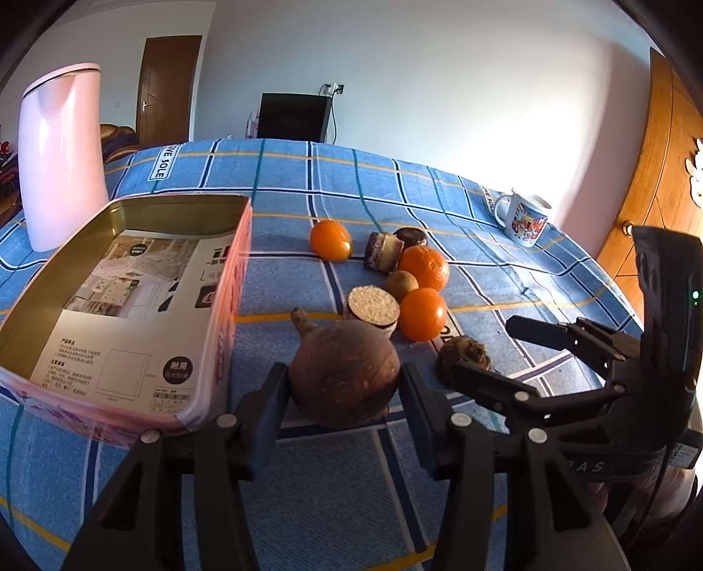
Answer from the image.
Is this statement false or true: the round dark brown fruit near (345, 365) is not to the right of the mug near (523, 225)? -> true
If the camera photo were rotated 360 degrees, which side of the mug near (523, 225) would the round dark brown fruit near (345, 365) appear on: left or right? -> left
